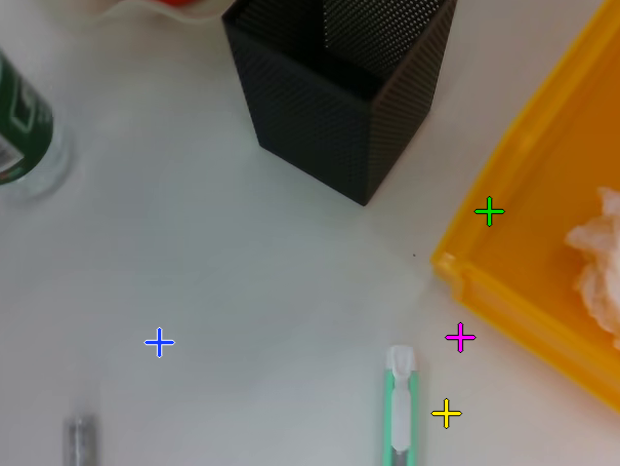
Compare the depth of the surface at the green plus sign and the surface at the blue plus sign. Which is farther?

the surface at the blue plus sign

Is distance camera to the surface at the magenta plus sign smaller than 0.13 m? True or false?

false

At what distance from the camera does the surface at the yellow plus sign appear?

around 0.299 m

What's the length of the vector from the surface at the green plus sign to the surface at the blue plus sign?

around 0.179 m

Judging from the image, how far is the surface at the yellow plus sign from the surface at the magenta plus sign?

around 0.038 m

